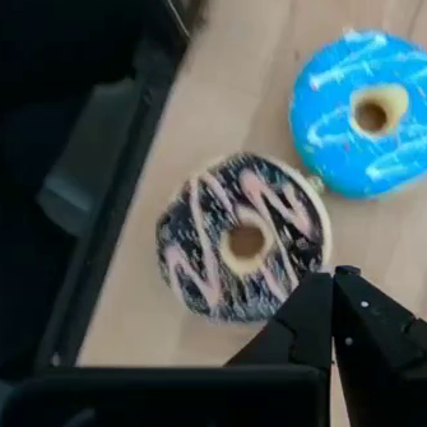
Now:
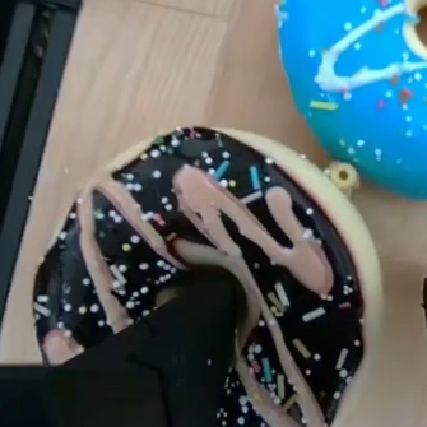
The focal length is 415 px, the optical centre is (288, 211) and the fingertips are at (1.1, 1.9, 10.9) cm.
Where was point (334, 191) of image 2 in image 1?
[312, 190]
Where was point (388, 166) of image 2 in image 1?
[336, 180]
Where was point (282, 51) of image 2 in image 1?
[291, 121]
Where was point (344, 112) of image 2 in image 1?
[318, 153]
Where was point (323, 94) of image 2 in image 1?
[308, 144]
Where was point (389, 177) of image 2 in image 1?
[337, 185]
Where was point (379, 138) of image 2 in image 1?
[333, 166]
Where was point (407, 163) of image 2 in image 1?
[345, 179]
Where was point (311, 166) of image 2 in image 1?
[301, 176]
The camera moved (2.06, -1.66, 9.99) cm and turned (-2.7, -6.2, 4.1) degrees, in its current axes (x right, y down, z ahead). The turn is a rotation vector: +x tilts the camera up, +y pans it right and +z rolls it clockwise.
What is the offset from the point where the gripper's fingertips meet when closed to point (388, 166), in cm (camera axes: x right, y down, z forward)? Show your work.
In image 1: (336, 180)
Lens distortion: small, but there's too little parallax to triangulate reliably
Depth by eye ≈ 9.2 cm
Right of the camera = (x - centre x) · depth / focal length = (388 - 288) · 9.2 / 415 = 2.2 cm
Down from the camera = (y - centre y) · depth / focal length = (166 - 211) · 9.2 / 415 = -1.0 cm
From the fingertips = (right, down, depth) - fingertips = (2.2, -1.0, 9.2) - (1.1, 1.9, 10.9) = (1.1, -2.9, -1.7) cm
If I closed now, would that point be between the fingertips? no
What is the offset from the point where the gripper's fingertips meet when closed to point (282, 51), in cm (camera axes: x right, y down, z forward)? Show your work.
In image 1: (291, 121)
Lens distortion: small
Corrected for the turn = (291, 121) rotated by (2.7, 6.2, -4.1) degrees = (329, 98)
Shift in x = 329 - 282 = 47 px
Pixels from centre = 329 - 288 = 41 px
Depth = (focal length · move right - pixels from centre · move ahead) / shift = (415 · 2.06 - 41 · 9.99) / 47 = (854.9 - 409.59) / 47 = 445.31 / 47 = 9.5 cm
Right of the camera = (x - centre x) · depth / focal length = (282 - 288) · 9.5 / 415 = -0.1 cm
Down from the camera = (y - centre y) · depth / focal length = (51 - 211) · 9.5 / 415 = -3.7 cm
From the fingertips = (right, down, depth) - fingertips = (-0.1, -3.7, 9.5) - (1.1, 1.9, 10.9) = (-1.2, -5.6, -1.4) cm
If I closed now, would that point be between the fingertips? no
